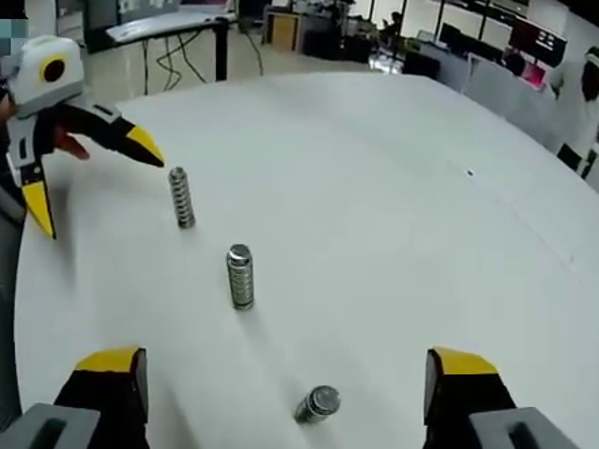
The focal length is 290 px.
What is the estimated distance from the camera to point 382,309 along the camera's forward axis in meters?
0.209

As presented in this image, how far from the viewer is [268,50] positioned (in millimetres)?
3909

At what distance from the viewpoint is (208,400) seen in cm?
14.4

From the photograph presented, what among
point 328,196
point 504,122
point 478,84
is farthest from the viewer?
point 478,84

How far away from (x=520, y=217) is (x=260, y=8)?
5427 millimetres

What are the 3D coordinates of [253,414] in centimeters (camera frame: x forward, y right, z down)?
(14.3, -2.5, 11.3)

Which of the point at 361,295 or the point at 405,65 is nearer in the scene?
the point at 361,295

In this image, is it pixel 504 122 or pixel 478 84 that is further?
pixel 478 84

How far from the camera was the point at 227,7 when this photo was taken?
1.575 ft

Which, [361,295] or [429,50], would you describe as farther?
[429,50]

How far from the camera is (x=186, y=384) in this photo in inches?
5.89

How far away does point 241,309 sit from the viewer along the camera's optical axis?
0.196 metres

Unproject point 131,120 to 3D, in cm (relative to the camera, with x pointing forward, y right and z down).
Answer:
(41.8, -29.0, -18.7)

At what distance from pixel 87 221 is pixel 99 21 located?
4.951 meters

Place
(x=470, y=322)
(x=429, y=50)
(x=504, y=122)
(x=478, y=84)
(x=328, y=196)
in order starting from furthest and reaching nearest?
(x=429, y=50) → (x=478, y=84) → (x=504, y=122) → (x=328, y=196) → (x=470, y=322)

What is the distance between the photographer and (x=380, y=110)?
541 mm

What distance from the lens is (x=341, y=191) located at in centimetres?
31.6

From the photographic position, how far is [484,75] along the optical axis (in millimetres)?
855

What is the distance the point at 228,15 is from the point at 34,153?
0.523 meters

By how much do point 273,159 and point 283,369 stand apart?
25.4 cm

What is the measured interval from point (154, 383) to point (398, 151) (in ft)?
1.380

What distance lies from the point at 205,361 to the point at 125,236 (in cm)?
14.4

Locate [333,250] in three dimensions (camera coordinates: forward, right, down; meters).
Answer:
(0.250, 0.030, 0.022)
